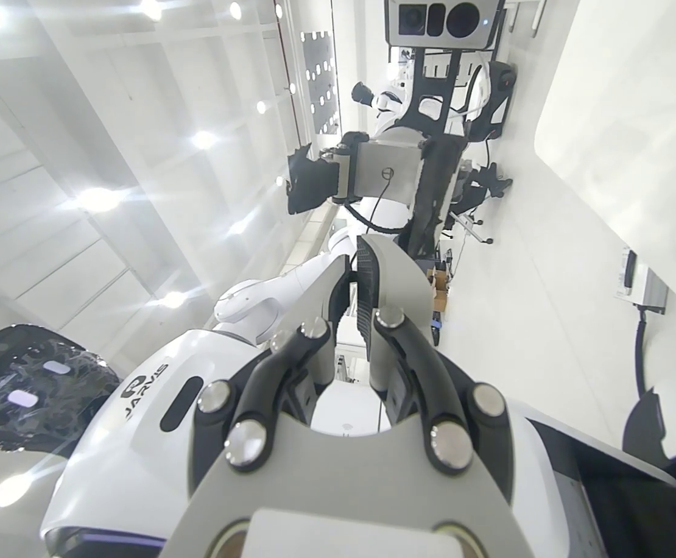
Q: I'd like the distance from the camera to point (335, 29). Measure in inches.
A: 224.7 inches
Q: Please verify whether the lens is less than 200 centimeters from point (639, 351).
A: yes
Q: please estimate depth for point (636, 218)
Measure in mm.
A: 266 millimeters
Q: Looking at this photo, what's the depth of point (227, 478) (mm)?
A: 60 millimeters
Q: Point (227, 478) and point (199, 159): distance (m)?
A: 5.789 meters
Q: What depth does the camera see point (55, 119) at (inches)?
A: 127.7 inches
